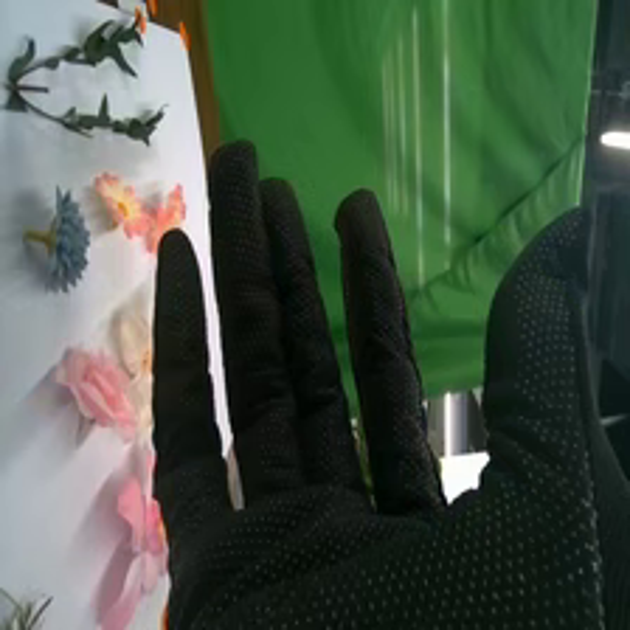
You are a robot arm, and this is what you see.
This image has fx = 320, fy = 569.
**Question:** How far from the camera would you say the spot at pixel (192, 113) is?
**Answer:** 40.2 cm.

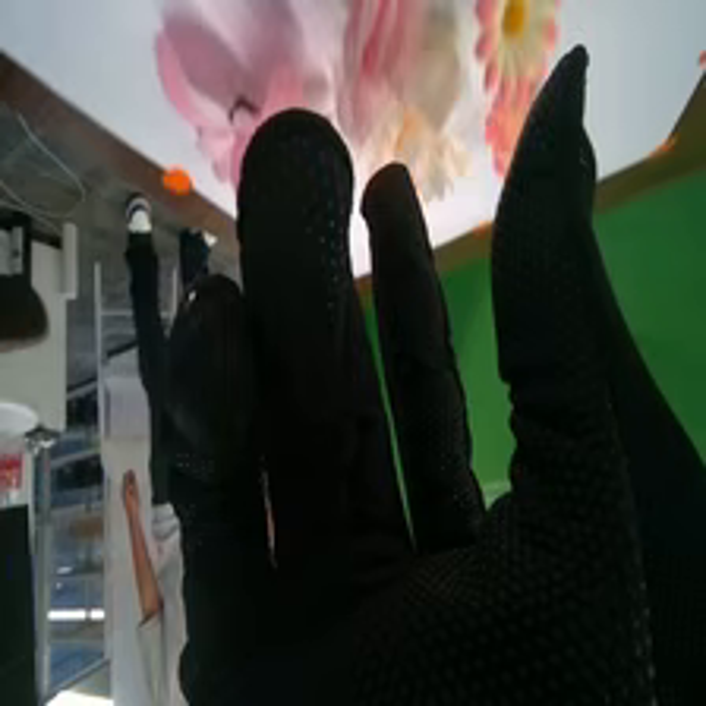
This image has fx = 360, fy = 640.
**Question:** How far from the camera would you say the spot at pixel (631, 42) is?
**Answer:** 19.0 cm.

